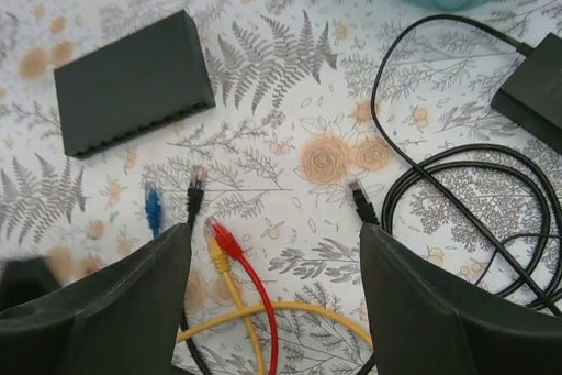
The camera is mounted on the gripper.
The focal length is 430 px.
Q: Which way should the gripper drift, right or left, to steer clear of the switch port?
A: right
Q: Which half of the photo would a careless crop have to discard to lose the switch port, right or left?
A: left
